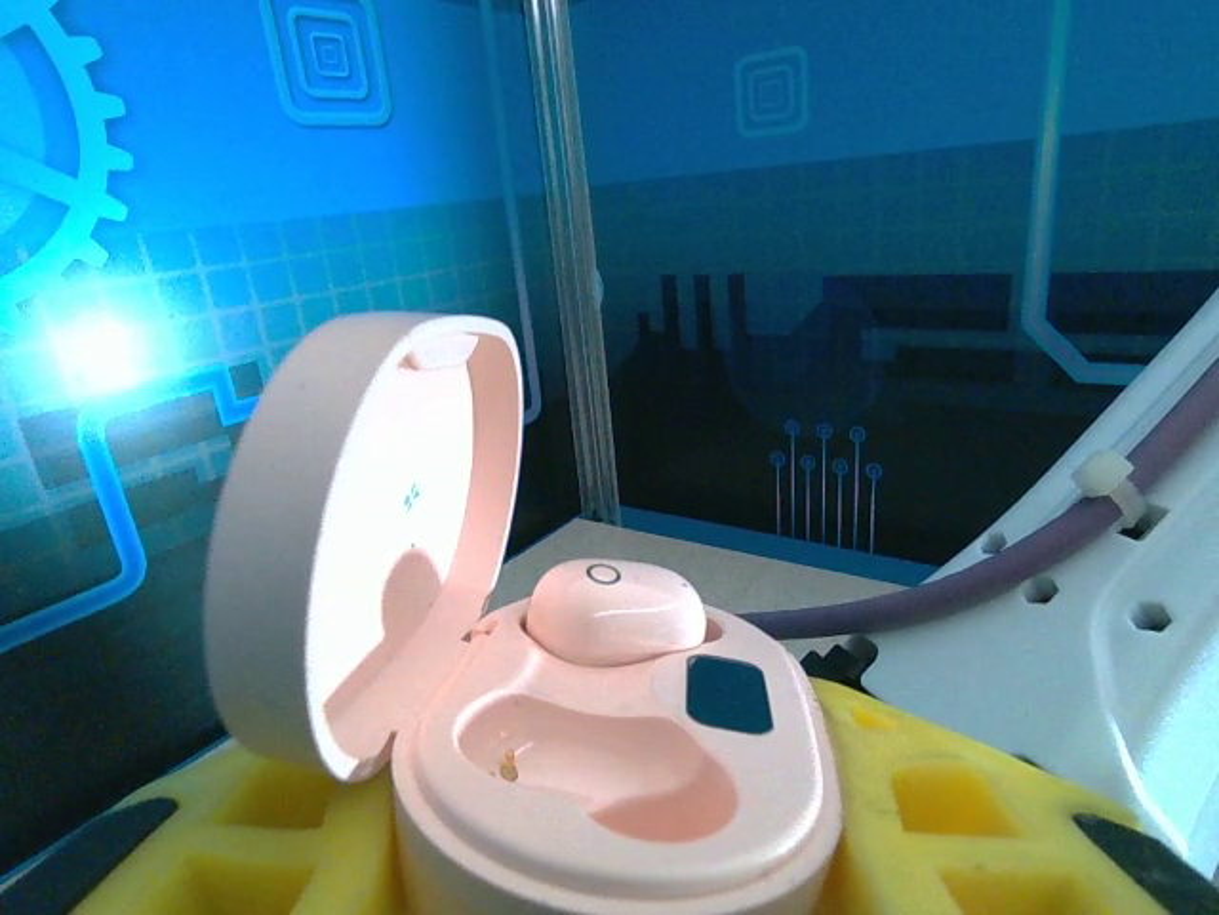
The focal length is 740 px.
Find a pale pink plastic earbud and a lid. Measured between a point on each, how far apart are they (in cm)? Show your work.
Pale pink plastic earbud: at (599, 610), depth ≈ 8.1 cm
Lid: at (370, 487), depth ≈ 7.0 cm
Gap in the image plane ≈ 2.6 cm
Depth gap = 8.1 - 7.0 = 1.1 cm
Total distance = √(gap in the image plane² + depth gap²) = √(2.6² + 1.1²) = 2.8 cm
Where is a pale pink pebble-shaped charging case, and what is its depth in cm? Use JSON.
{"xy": [667, 824], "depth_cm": 6.0}
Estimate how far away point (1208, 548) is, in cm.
12.9
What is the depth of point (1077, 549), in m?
0.142
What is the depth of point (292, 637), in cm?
4.8
